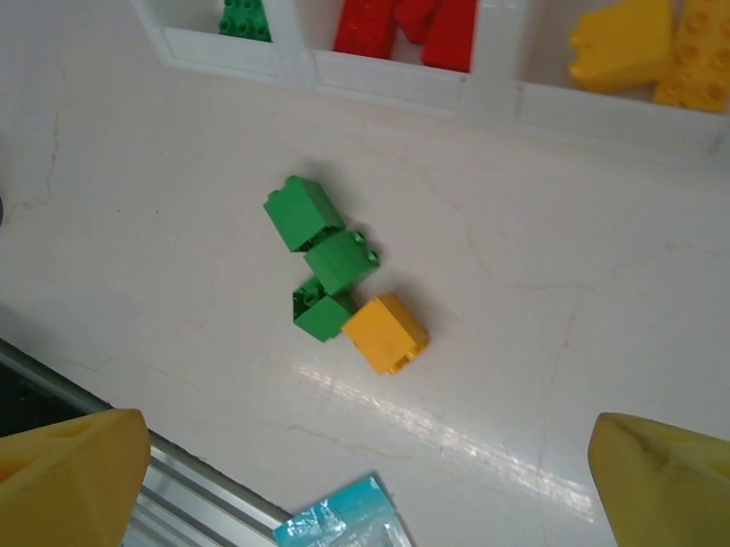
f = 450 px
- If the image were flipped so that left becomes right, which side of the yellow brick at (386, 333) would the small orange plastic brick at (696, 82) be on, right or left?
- Left.
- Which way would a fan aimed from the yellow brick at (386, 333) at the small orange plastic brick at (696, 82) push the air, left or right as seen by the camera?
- Right.
